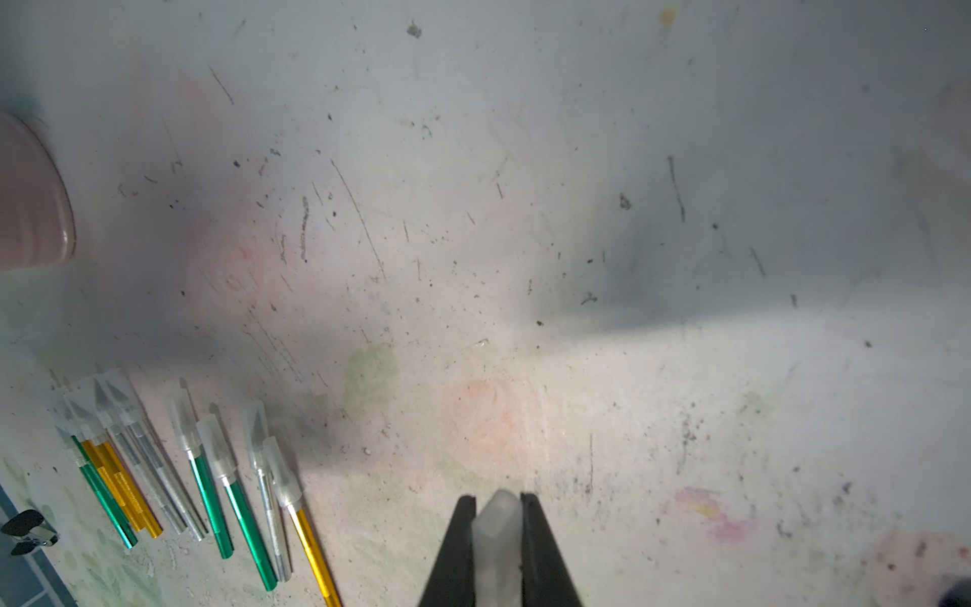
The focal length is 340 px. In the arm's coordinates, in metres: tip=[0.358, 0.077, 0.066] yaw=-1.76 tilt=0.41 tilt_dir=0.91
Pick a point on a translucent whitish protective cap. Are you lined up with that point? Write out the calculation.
Translucent whitish protective cap: pixel (496, 536)
Where the gripper would land: (539, 406)
Error right in the image ~ 0.008 m (measured in the arm's xy plane; from this camera angle, the point appears left of the landing spot)
Error up in the image ~ 0.009 m (measured in the arm's xy plane; from this camera angle, the point appears below the landing spot)
Image right, in the arm's axes = (cos(yaw), sin(yaw)) = (cos(-1.76), sin(-1.76)) = (-0.188, -0.982)
Image up, in the arm's axes = (-sin(yaw), cos(yaw)) = (0.982, -0.188)
Move = error right * image right + error up * image up = 0.008 * (-0.188, -0.982) + 0.009 * (0.982, -0.188) = (0.007, -0.010) m
Goal = tip + move = (0.358, 0.077) + (0.007, -0.010) = (0.365, 0.067) m
Distance to move = sqrt(0.007**2 + (-0.010)**2) = 0.012 m
Lined up (within 0.02 m)? 0.012 < 0.02, so yes
